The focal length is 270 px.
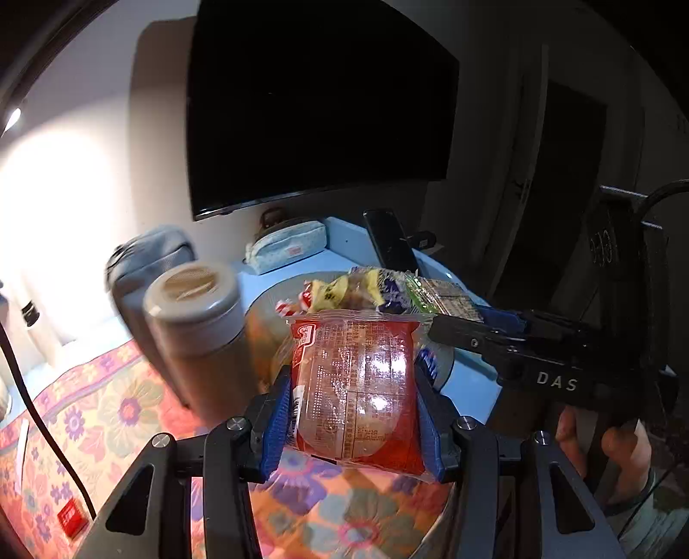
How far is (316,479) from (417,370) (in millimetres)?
209

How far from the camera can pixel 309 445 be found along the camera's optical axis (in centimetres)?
8.5

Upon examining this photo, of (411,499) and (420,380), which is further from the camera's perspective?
(411,499)

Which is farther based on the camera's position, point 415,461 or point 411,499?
point 411,499

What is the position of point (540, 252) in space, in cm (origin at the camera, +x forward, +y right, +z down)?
(210.0, 195.4, -52.4)

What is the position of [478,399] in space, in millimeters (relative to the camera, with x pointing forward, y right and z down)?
(324, 187, 135)

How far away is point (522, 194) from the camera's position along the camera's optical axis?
1286 millimetres

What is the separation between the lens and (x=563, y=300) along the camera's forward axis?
1.858m

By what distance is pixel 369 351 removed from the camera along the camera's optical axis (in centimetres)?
10.0

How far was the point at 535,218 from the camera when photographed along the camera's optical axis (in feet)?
6.589

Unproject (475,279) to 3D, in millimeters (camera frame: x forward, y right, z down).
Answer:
(1942, 1039, -197)

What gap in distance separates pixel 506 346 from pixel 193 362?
0.605 ft

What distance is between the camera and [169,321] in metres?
0.126

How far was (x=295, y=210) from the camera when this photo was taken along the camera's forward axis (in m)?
0.627

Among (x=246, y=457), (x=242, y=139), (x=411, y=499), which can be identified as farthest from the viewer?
(x=242, y=139)

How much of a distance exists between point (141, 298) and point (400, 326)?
0.193 m

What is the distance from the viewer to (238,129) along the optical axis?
1.087ft

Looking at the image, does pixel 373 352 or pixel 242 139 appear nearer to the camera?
pixel 373 352

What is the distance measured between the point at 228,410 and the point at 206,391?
0.033 m

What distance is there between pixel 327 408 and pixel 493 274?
202.4 centimetres

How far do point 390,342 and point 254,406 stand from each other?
0.057 m

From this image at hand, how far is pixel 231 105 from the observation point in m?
0.298

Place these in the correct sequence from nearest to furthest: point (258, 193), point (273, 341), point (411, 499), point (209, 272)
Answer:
point (209, 272) < point (411, 499) < point (273, 341) < point (258, 193)
